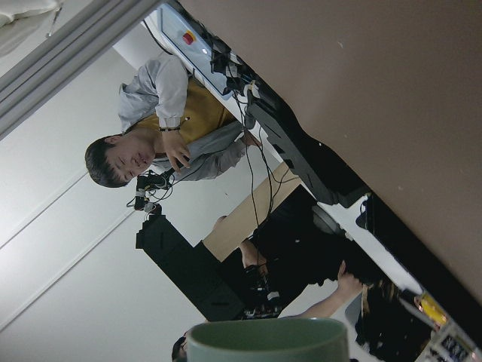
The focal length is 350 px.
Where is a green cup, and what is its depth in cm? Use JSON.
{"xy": [285, 339], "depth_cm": 18.6}
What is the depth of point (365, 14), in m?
0.315
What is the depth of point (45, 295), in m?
2.323
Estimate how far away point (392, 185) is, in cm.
51.8
